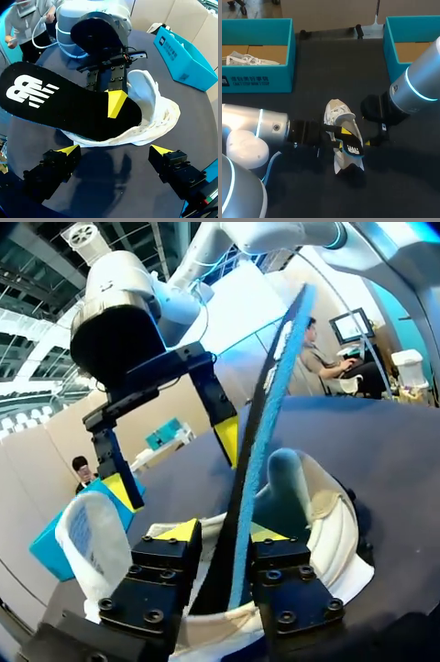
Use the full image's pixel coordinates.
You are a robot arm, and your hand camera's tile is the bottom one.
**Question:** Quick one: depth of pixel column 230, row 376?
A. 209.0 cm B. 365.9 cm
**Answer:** A

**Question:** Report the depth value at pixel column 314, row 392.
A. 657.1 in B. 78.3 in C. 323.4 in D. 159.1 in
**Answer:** B

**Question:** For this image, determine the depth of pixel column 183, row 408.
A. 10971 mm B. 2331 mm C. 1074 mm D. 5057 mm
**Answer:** B

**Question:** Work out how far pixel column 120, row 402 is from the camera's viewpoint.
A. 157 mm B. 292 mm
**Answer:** A

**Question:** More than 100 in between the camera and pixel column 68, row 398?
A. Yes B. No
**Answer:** A

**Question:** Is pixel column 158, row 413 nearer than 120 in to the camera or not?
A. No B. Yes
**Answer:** B

